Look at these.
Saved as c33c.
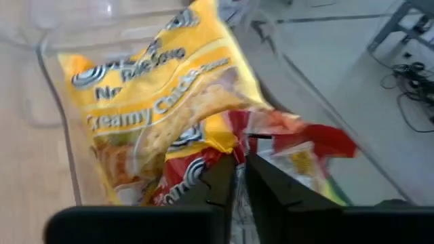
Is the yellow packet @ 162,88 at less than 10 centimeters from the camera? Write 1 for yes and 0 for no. 0
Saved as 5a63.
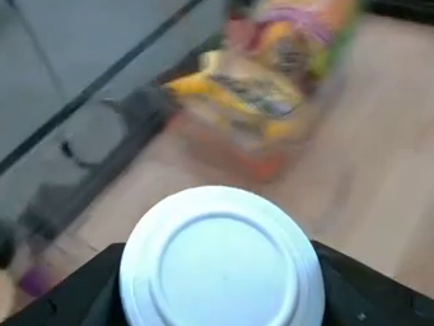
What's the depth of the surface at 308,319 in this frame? ~8.4 centimeters
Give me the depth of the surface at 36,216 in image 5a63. ~40.0 centimeters
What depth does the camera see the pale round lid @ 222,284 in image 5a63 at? ~8.3 centimeters
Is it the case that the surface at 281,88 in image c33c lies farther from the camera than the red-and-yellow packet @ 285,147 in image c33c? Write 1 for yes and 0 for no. 1
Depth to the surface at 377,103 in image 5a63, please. ~51.6 centimeters
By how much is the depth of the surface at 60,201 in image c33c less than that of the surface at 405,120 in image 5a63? 32.2 centimeters
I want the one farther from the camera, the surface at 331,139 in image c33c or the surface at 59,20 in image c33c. The surface at 59,20 in image c33c
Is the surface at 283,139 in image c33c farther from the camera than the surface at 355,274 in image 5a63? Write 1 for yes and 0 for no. 1
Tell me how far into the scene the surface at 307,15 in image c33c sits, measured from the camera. ~255.5 centimeters
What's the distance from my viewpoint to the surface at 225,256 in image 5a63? ~8.6 centimeters
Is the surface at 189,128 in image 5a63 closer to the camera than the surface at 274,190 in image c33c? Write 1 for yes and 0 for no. 0
